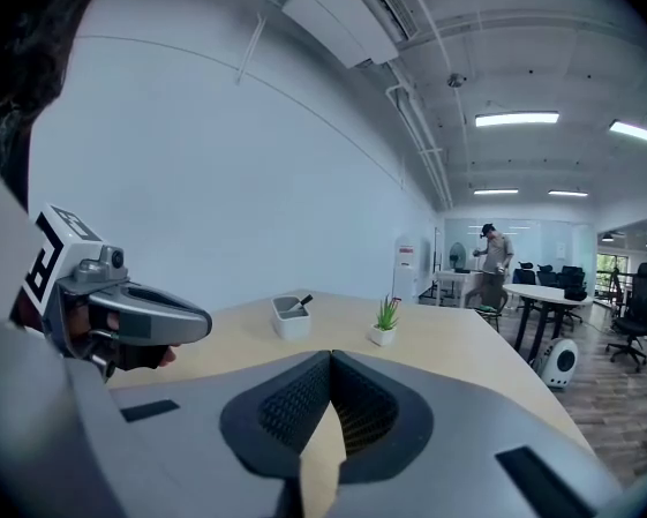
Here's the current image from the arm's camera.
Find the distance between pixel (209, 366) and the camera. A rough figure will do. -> The estimated depth of pixel (209, 366) from the camera is 297 mm.
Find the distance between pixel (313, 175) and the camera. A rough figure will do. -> The estimated depth of pixel (313, 175) from the camera is 1266 mm.
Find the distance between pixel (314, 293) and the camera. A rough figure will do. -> The estimated depth of pixel (314, 293) from the camera is 1026 mm.
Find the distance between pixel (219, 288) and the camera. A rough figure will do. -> The estimated depth of pixel (219, 288) from the camera is 812 mm.
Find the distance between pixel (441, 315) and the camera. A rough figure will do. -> The estimated depth of pixel (441, 315) from the camera is 626 mm.
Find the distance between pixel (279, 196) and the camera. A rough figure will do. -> The estimated depth of pixel (279, 196) from the camera is 1062 mm.
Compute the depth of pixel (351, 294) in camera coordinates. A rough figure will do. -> The distance from the camera to pixel (351, 294) is 1672 mm.
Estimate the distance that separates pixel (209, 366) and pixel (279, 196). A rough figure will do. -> The direct distance between pixel (209, 366) and pixel (279, 196) works out to 986 mm.
